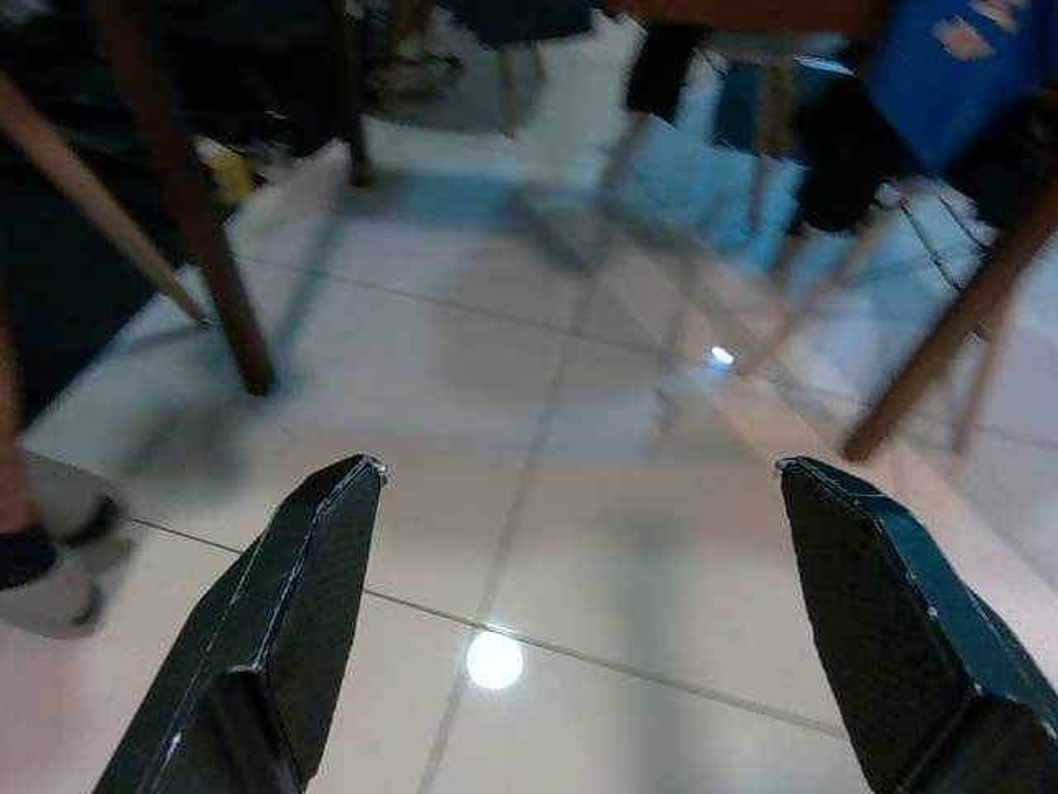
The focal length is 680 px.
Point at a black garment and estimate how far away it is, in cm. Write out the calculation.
Pixel: (652, 95)
Edge pixels: (637, 58), (684, 75)
Apparent size = √((684 - 637)² + (75 - 58)²) = 50 px
True size ≈ 8.6 cm
Distance from the camera = focal length · true size / apparent size = 680 · 8.6 / 50 = 117.0 cm
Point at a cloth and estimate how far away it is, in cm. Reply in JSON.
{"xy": [956, 62], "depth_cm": 54.9}
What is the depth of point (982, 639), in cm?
6.8
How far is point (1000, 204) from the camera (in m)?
0.752
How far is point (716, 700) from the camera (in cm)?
80.0
